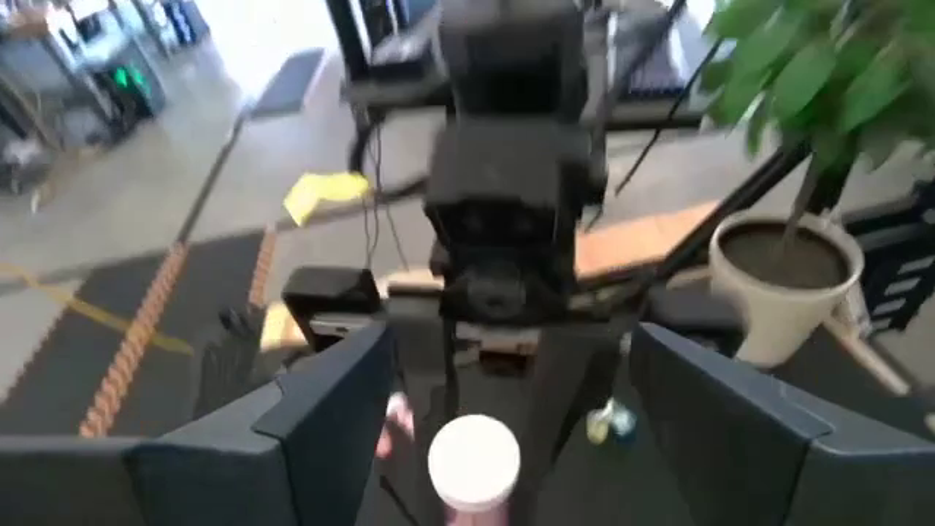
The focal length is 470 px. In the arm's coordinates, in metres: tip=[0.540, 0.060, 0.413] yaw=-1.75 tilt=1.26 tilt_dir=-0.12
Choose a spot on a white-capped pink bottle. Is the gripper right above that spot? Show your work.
White-capped pink bottle: pixel (475, 471)
Going straight down, the gripper lands at: (540, 483)
Offset right in the picture ~ -0.017 m
Offset up in the picture ~ -0.007 m, ignoring height (the point only appears above the landing spot because of the viewpoint)
Picture right, in the arm's axes = (cos(yaw), sin(yaw)) = (cos(-1.75), sin(-1.75)) = (-0.178, -0.984)
Picture up, in the arm's axes = (-sin(yaw), cos(yaw)) = (0.984, -0.178)
Move = offset right * picture right + offset up * picture up = -0.017 * (-0.178, -0.984) + (-0.007) * (0.984, -0.178) = (-0.004, 0.018) m
New position = tip + move = (0.540, 0.060) + (-0.004, 0.018) = (0.536, 0.078) m
Length of the move = sqrt((-0.004)**2 + 0.018**2) = 0.018 m
Lined up (within 0.02 m)? 0.018 < 0.02, so yes
